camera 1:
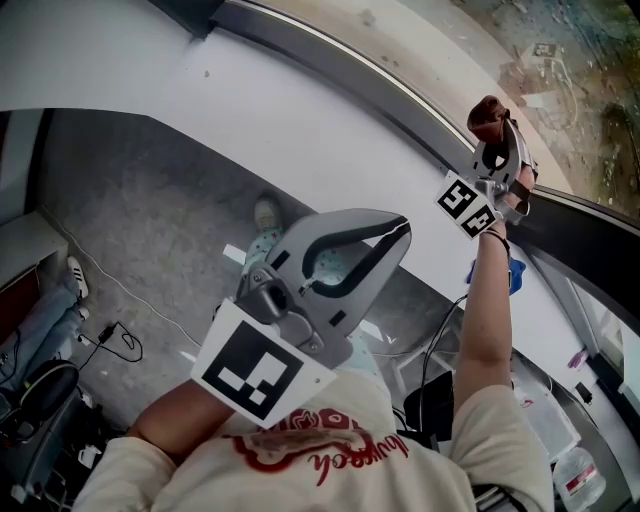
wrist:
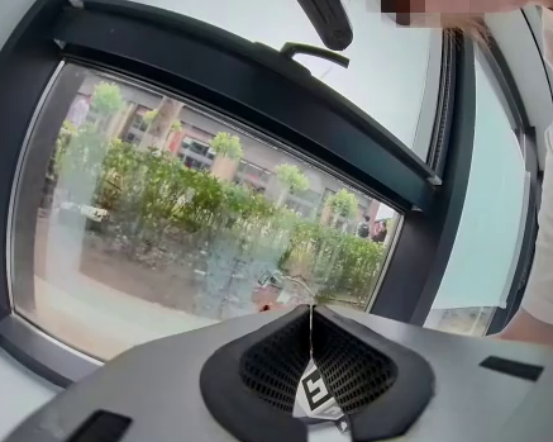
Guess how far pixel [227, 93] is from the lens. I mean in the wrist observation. 10.0 inches
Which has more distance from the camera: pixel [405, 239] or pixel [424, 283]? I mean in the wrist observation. pixel [405, 239]
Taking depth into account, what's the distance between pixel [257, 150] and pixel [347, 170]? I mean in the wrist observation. 7.5 inches
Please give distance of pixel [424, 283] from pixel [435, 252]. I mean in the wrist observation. 3.0 inches
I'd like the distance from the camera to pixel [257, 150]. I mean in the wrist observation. 14.4 inches
